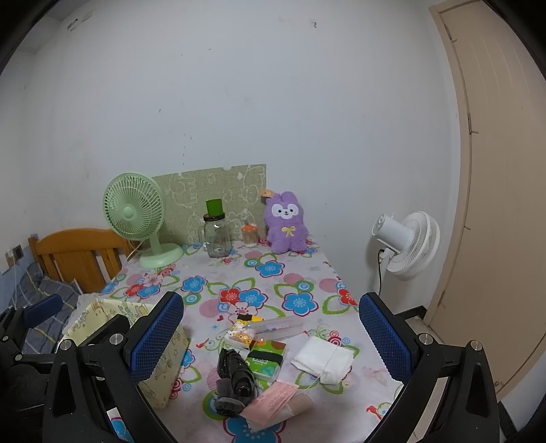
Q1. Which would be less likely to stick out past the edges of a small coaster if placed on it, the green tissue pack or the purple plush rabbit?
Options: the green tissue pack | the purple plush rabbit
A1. the green tissue pack

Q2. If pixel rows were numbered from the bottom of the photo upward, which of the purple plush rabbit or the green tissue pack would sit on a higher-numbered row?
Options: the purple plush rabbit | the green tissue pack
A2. the purple plush rabbit

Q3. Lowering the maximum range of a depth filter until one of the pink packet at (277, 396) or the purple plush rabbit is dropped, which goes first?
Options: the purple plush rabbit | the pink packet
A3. the purple plush rabbit

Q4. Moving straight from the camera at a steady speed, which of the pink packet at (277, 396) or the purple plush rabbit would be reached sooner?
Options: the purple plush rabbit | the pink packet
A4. the pink packet

